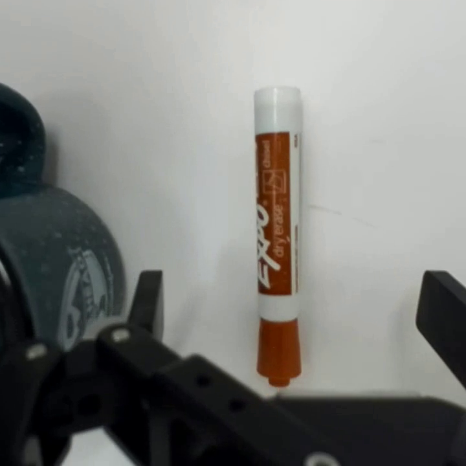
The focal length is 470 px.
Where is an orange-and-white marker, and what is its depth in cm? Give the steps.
Location: (278, 110)
Endpoints: (257, 236), (298, 236)
Size in the image = 298 - 257 = 41 px
True size ≈ 1.6 cm
Depth = focal length × true size / size in the image = 470 × 1.6 / 41 = 18.3 cm
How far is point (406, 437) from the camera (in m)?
0.09
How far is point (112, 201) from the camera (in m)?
0.21
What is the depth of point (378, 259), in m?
0.20
